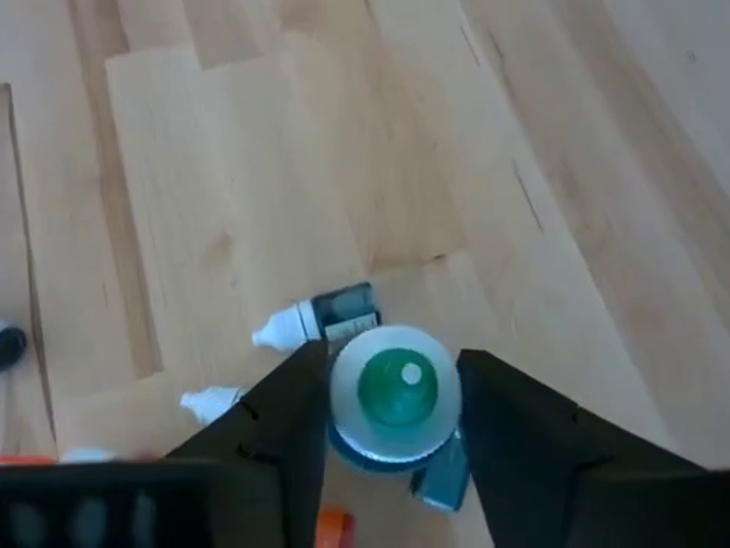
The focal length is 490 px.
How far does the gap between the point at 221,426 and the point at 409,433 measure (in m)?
0.04

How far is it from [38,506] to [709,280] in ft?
0.78

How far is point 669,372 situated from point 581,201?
77mm

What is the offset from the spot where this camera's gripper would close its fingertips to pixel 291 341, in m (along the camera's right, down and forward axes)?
(-0.034, 0.004, 0.068)

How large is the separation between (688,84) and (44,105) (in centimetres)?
30.5

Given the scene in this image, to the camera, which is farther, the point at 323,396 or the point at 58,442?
the point at 58,442

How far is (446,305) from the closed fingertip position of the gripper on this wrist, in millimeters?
92

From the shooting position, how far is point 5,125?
0.718 ft

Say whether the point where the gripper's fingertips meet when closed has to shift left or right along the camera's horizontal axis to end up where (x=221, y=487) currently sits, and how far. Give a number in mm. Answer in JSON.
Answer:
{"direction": "left", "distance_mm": 18}

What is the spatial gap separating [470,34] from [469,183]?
0.281 feet

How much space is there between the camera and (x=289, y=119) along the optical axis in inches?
8.89

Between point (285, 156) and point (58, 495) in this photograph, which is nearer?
point (58, 495)

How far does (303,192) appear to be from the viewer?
0.698ft

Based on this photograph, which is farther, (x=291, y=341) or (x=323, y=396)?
(x=291, y=341)

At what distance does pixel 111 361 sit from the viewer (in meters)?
0.18

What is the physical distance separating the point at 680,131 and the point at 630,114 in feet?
0.08

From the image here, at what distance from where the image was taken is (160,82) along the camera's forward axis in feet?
0.76

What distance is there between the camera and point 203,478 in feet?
0.11

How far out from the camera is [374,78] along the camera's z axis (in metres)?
0.24

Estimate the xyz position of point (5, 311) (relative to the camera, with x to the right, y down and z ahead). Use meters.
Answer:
(-0.142, 0.015, 0.189)

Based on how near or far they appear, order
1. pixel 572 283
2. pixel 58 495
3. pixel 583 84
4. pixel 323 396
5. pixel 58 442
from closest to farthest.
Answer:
pixel 58 495 < pixel 323 396 < pixel 58 442 < pixel 572 283 < pixel 583 84

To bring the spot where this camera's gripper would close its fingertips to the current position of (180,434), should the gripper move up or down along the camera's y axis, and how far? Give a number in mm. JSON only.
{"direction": "down", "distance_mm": 38}

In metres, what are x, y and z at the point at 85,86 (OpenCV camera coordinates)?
(-0.132, -0.089, 0.228)

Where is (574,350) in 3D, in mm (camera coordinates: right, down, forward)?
(81, 30, 192)

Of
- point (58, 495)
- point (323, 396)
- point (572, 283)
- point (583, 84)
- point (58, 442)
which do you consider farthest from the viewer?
point (583, 84)

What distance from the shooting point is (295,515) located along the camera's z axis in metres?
0.07

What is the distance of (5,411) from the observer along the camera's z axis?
0.18 metres
